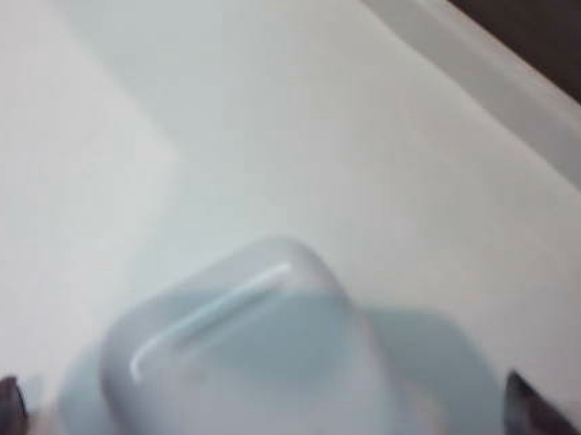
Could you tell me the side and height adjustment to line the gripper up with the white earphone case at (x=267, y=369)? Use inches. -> right 0.1 / up 0.2
